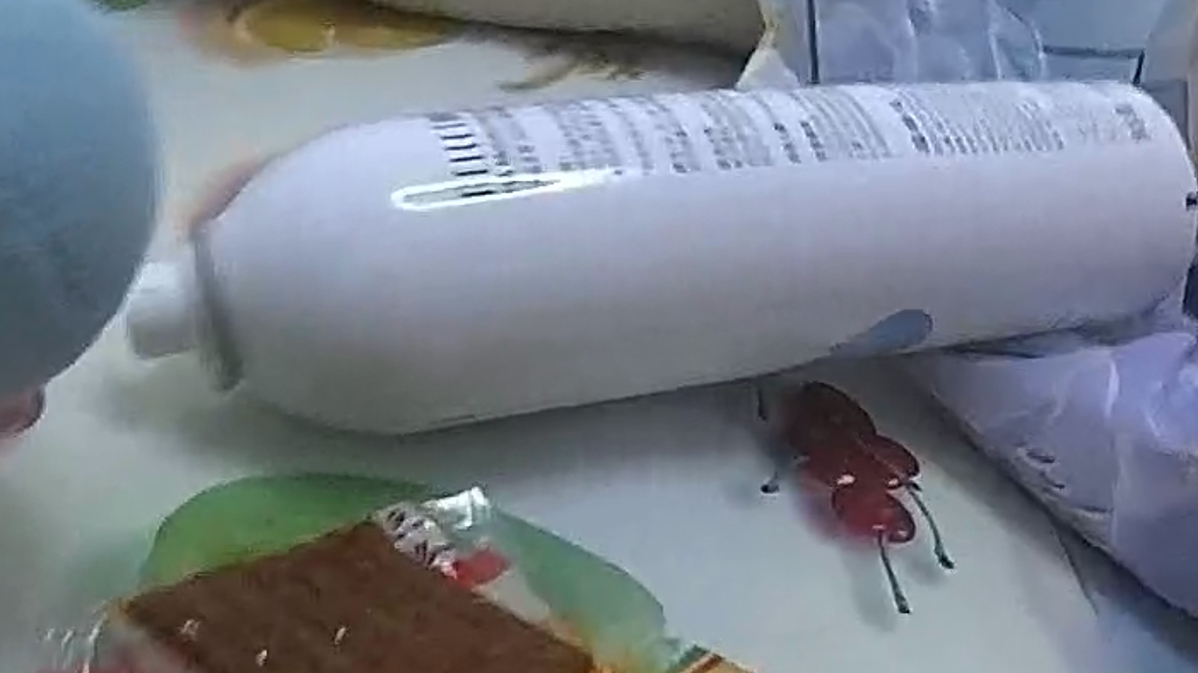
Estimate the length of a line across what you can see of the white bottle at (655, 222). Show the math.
Physical span ≈ 5.5 cm
Edges: (636, 98), (682, 386)
Span in pixels = √((682 - 636)² + (386 - 98)²) = 292 px
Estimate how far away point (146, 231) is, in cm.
15.9
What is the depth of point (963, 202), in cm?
23.9
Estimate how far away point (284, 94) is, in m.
0.333
